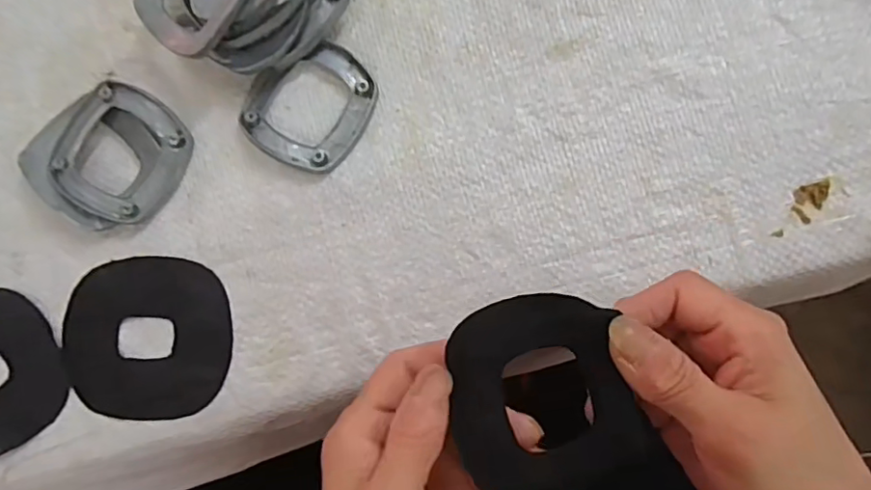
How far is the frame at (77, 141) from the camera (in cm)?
27.6
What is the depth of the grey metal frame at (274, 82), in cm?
27.4
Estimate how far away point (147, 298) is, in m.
0.273
